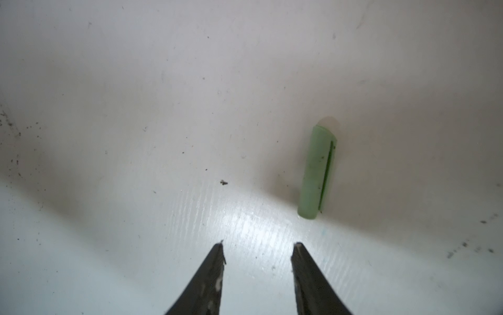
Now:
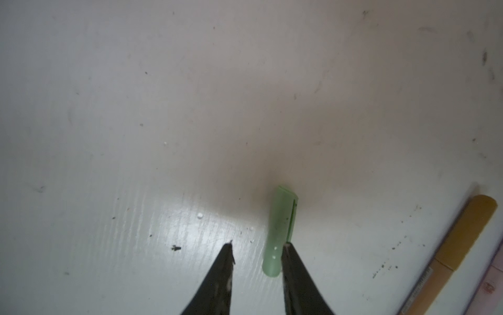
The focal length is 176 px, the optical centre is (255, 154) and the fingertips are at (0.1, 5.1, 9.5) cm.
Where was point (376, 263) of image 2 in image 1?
[453, 238]
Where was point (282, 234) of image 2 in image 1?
[318, 174]
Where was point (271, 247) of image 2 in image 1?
[307, 186]
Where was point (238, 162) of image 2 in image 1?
[276, 105]
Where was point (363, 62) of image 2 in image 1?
out of view
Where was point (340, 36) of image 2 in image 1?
out of view
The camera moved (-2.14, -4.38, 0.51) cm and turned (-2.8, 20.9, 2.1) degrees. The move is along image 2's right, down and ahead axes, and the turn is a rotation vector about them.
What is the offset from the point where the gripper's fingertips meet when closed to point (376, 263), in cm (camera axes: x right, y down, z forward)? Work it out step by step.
Same point in image 1: (453, 238)
Lens distortion: small
Corrected for the turn = (453, 238) rotated by (2.8, -20.9, -2.1) degrees = (346, 204)
Disparity in y = 204 - 263 = -59 px
Pixels from centre = 204 - 154 = 50 px
Depth = (focal length * move down - pixels from centre * move ahead) / disparity = (176 * (-4.38) - 50 * 0.51) / (-59) = (-770.88 - 25.5) / (-59) = -796.38 / (-59) = 13.5 cm
Right of the camera: about 9.3 cm
Down from the camera: about 7.8 cm
Offset = (right, down, depth) - fingertips = (9.3, 7.8, 13.5) - (0.1, 5.1, 9.5) = (9.2, 2.7, 4.0) cm
Between the fingers? no
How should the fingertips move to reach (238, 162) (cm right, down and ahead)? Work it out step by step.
Same point in image 1: (276, 105)
Lens distortion: small
Corrected for the turn = (276, 105) rotated by (2.8, -20.9, -2.1) degrees = (209, 95)
Disparity in y = 95 - 162 = -67 px
Pixels from centre = 95 - 154 = -59 px
Depth = (focal length * move down - pixels from centre * move ahead) / disparity = (176 * (-4.38) - (-59) * 0.51) / (-67) = (-770.88 - (-30.09)) / (-67) = -740.79 / (-67) = 11.1 cm
Right of the camera = (x - centre x) * depth / focal length = (238 - 255) * 11.1 / 176 = -1.1 cm
Down from the camera = (y - centre y) * depth / focal length = (162 - 154) * 11.1 / 176 = 0.5 cm
Offset = (right, down, depth) - fingertips = (-1.1, 0.5, 11.1) - (0.1, 5.1, 9.5) = (-1.2, -4.6, 1.6) cm
Between the fingers? no
